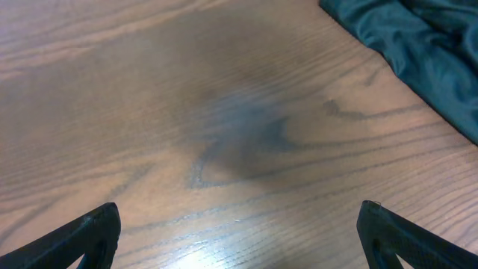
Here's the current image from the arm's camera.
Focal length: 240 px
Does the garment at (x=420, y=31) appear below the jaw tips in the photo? no
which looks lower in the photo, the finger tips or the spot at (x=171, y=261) the spot at (x=171, y=261)
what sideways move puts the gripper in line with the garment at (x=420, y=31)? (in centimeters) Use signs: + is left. -19.8
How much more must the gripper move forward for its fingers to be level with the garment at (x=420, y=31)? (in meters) 0.212
